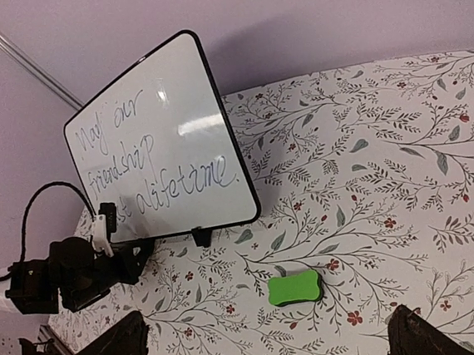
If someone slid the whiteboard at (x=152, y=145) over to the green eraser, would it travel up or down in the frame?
down

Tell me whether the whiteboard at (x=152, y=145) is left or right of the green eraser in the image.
left

